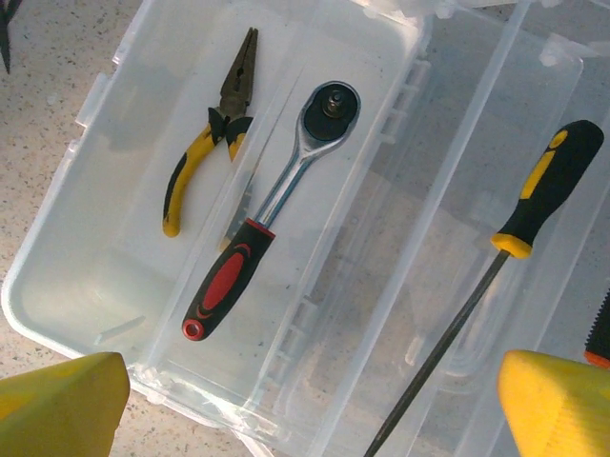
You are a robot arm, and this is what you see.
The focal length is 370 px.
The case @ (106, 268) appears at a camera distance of 273 millimetres.
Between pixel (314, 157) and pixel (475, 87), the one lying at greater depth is pixel (475, 87).
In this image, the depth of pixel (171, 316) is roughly 262 millimetres.
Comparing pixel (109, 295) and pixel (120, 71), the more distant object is pixel (109, 295).
